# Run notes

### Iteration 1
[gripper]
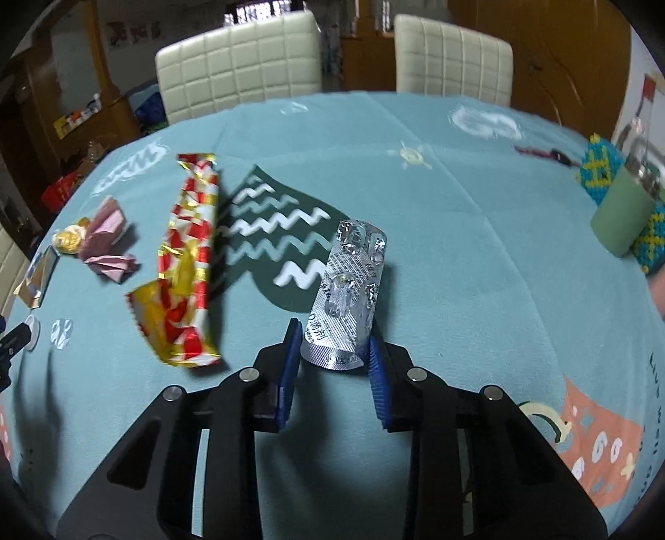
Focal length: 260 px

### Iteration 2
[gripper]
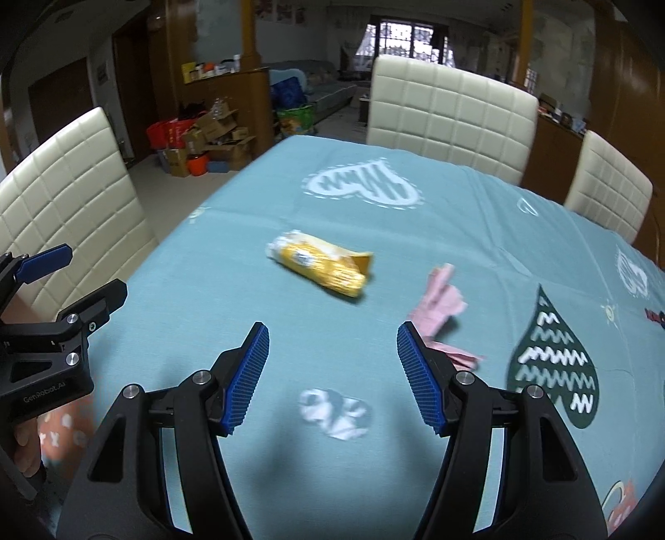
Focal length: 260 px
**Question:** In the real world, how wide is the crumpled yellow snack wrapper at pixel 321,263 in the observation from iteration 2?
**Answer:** 0.039 m

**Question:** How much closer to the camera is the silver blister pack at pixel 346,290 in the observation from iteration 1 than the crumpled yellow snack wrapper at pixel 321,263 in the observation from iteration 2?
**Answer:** 0.105 m

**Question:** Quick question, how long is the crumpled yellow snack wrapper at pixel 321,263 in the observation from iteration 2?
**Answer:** 0.095 m

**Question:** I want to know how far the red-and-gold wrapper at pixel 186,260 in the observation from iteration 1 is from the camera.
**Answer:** 0.147 m

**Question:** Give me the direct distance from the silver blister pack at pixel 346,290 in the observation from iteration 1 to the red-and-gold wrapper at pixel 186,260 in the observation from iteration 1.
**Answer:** 0.106 m

